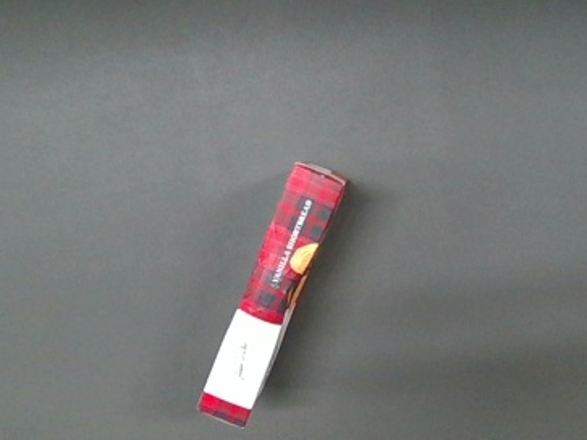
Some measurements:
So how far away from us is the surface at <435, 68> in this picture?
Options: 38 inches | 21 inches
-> 21 inches
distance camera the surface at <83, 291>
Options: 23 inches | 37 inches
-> 23 inches
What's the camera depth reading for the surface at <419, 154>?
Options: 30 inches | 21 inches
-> 21 inches
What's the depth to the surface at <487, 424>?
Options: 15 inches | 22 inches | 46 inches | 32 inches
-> 22 inches
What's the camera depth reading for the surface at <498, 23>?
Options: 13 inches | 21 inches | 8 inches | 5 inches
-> 21 inches
